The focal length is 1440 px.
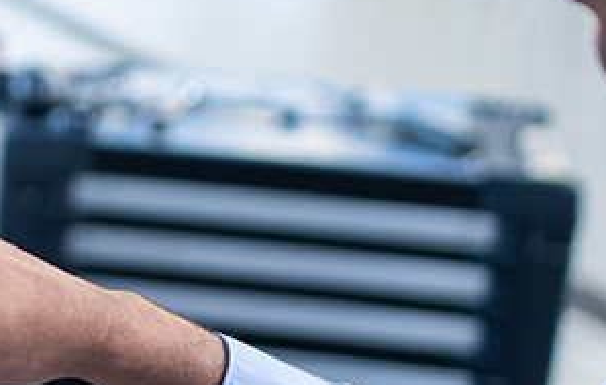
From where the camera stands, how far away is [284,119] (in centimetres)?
224

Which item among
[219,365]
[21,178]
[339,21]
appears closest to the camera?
[219,365]

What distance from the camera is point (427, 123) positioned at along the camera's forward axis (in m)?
2.28

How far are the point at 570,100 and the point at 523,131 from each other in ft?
12.0

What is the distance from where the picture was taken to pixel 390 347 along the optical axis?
7.09 feet

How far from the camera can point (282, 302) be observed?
215 cm

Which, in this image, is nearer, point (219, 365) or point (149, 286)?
point (219, 365)

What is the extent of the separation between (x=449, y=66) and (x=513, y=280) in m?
4.00

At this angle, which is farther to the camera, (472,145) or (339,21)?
(339,21)

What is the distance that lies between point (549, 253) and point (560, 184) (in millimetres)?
105

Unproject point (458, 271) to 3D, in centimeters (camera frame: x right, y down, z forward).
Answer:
(23, 12, 214)

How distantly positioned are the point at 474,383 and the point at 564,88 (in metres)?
4.10

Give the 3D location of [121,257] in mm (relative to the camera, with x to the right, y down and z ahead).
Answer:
(-267, 96, 2105)

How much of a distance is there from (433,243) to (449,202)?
71 mm

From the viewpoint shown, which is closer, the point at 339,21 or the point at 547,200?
the point at 547,200

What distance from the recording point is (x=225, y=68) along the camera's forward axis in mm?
5793

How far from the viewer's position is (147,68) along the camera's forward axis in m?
2.51

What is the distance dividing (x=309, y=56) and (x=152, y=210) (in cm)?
402

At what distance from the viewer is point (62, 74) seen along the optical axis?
7.52 ft

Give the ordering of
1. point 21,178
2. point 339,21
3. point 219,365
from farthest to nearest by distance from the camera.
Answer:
point 339,21 > point 21,178 > point 219,365

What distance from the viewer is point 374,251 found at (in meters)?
2.15

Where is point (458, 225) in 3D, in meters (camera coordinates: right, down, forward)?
(0.22, 0.05, 2.12)

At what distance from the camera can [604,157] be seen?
16.9ft
